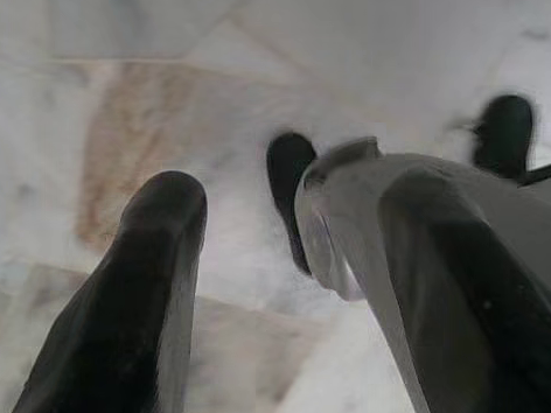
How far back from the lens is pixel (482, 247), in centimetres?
Estimated at 7.3 centimetres.
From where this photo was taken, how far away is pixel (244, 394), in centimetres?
Somewhere near 69.6 centimetres.
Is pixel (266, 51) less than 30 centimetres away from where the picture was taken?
No
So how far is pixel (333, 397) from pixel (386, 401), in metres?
~0.078 metres
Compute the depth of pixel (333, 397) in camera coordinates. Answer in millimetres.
It's roughly 698 millimetres from the lens.
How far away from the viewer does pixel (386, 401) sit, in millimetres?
Maybe 700 millimetres.
